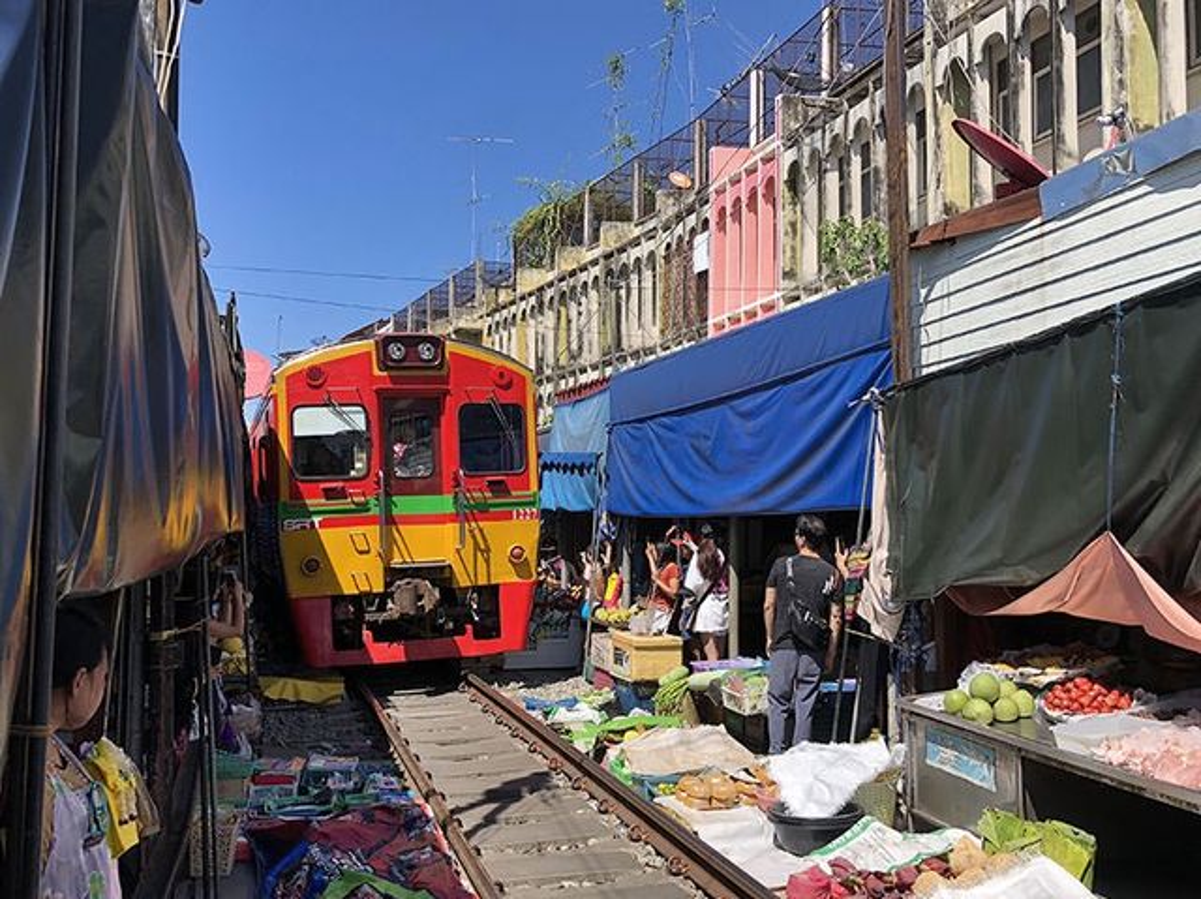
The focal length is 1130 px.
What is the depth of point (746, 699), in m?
8.75
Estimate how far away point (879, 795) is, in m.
6.63
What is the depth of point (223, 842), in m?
5.41
